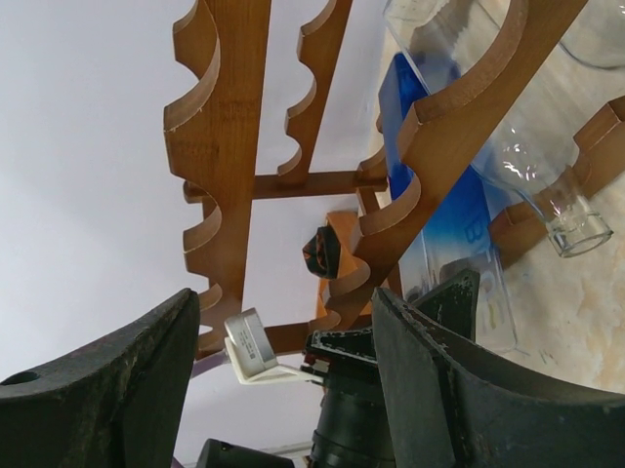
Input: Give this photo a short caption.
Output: Gripper near a scalloped wooden rack
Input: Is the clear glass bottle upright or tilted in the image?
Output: Tilted in the image
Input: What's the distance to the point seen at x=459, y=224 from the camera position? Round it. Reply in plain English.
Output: It's roughly 13 inches from the lens.
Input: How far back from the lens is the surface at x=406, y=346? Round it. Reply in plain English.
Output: 4 inches, roughly.
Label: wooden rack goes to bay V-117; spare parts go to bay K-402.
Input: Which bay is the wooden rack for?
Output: The wooden rack goes to bay V-117.
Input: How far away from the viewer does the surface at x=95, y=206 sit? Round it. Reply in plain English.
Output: 24 inches from the camera.
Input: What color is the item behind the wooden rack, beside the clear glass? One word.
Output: Blue
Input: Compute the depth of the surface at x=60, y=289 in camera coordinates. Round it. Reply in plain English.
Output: I'd estimate 26 inches.
